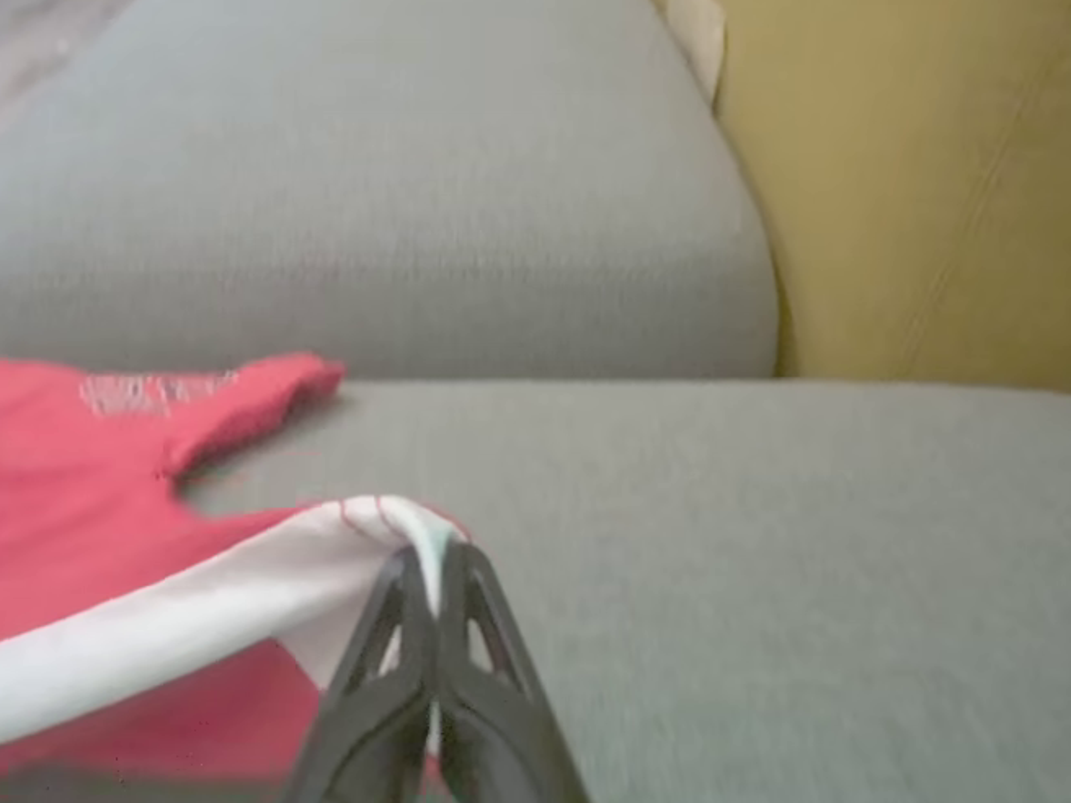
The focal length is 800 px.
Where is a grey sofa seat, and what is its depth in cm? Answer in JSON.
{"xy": [371, 162], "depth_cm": 49.5}
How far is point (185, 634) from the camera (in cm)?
15.1
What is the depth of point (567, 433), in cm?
30.2
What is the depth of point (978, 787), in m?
0.19
